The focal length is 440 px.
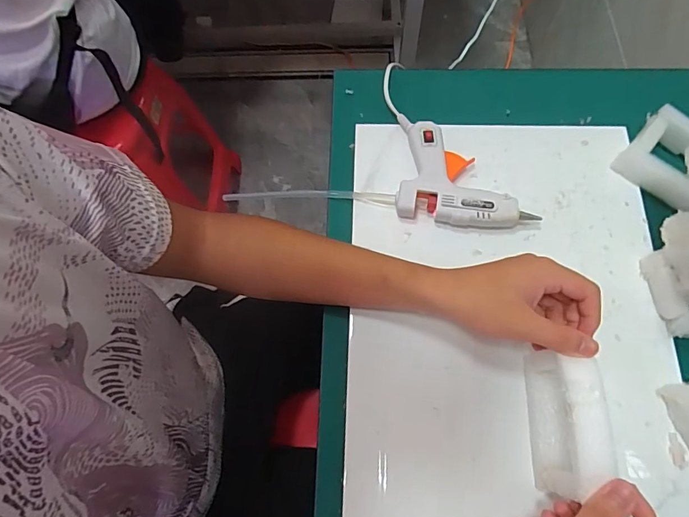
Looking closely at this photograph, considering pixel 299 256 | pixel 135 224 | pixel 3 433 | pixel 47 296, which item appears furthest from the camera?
pixel 299 256

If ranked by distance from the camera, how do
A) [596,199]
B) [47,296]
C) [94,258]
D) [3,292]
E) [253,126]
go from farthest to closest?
[253,126] → [596,199] → [94,258] → [47,296] → [3,292]

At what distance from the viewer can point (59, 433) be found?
25.0 cm

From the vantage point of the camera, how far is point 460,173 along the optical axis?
1.504 feet

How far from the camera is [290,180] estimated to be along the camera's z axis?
4.143 ft

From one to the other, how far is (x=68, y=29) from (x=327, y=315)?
0.576 m

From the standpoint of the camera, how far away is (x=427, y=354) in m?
0.406

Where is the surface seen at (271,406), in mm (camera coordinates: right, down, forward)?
(-110, 225, 663)

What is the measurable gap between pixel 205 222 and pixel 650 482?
44.8cm

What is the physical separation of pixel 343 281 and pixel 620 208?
29.9 centimetres

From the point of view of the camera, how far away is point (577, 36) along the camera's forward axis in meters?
1.257

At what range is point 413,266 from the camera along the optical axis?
370 mm

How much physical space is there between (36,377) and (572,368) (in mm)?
345

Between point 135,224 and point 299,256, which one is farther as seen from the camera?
point 299,256

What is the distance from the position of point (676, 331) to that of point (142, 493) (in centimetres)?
48.2

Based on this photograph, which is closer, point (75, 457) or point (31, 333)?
point (31, 333)

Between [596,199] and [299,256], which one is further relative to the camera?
[596,199]

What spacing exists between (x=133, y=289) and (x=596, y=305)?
1.199ft

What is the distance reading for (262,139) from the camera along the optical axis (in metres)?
1.307

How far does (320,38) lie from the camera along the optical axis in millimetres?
1254

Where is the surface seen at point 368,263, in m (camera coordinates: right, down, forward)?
(0.021, 0.004, 0.377)

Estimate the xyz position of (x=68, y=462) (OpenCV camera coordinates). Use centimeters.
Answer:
(-17.0, 12.6, 27.2)

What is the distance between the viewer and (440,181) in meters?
0.435
